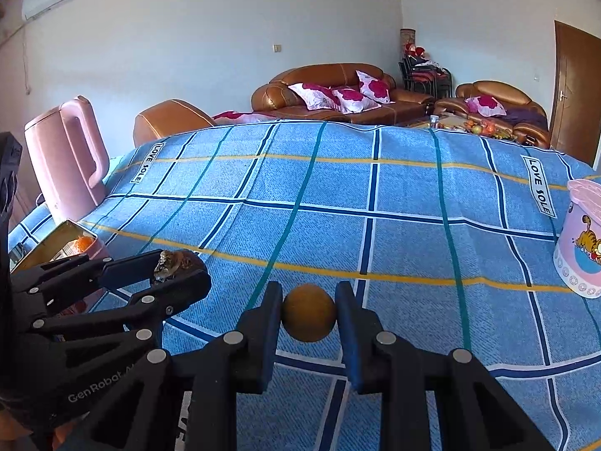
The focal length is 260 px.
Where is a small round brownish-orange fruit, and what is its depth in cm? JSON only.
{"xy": [308, 309], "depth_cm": 10.6}
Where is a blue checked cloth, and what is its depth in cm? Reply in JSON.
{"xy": [438, 233], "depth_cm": 21.7}
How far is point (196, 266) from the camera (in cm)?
14.7
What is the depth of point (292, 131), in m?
0.344
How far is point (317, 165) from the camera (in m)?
0.305
